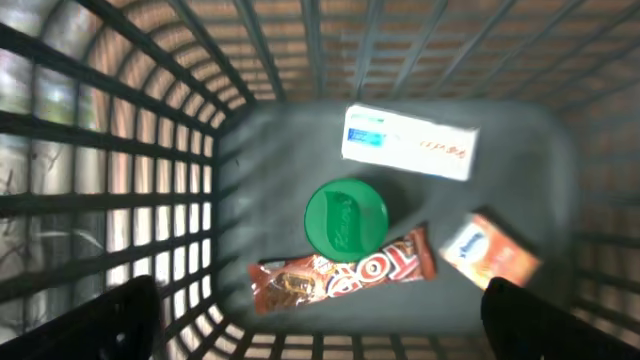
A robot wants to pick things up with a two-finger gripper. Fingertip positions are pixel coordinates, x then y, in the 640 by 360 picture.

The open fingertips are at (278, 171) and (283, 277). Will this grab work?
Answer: No

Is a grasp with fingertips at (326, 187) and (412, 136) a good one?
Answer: No

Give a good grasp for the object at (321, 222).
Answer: [[300, 243], [390, 195]]

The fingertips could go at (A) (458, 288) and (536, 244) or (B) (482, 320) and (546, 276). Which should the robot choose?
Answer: A

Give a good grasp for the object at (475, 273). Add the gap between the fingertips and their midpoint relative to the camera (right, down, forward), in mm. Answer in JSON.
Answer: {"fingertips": [[463, 288], [511, 226]], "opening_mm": 78, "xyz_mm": [163, 76, 318]}

